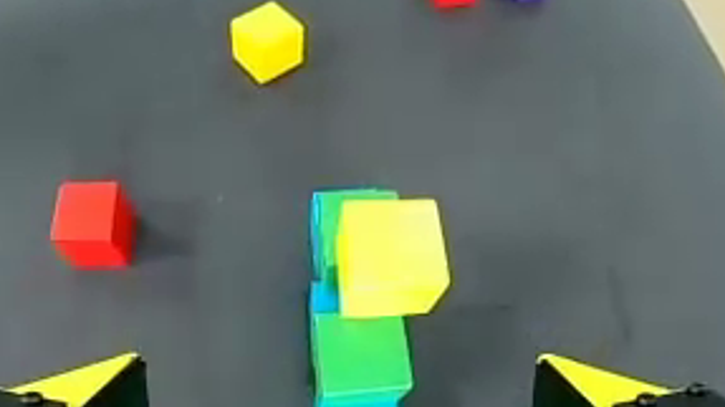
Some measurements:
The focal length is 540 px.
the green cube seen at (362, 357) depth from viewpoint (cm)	17.0
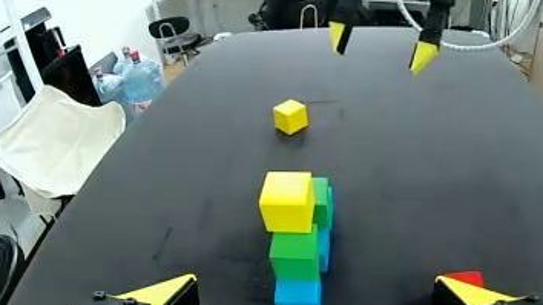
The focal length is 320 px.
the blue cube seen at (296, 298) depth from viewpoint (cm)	21.0
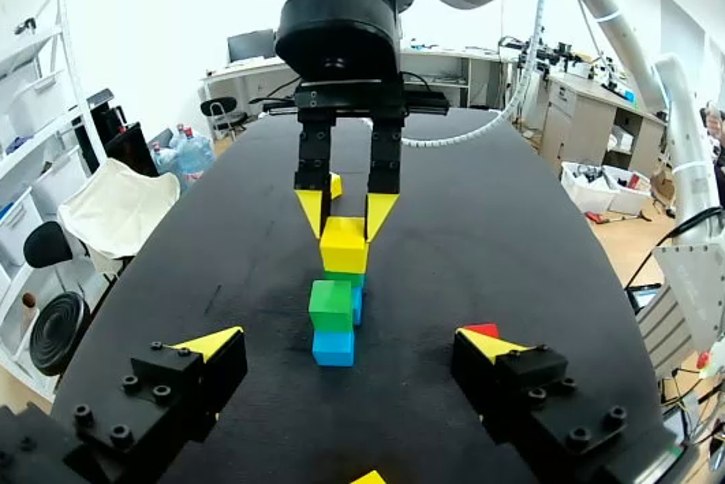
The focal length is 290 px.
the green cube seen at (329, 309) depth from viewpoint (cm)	20.6
